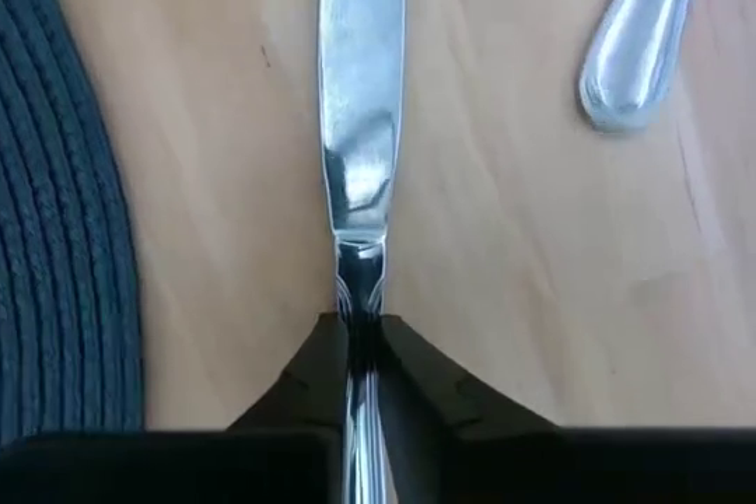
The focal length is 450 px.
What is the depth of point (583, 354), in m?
0.112
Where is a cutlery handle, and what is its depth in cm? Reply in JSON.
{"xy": [634, 51], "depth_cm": 10.2}
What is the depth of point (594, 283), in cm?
11.0
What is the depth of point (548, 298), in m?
0.110
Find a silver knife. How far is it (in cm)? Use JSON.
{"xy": [360, 23], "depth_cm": 10.0}
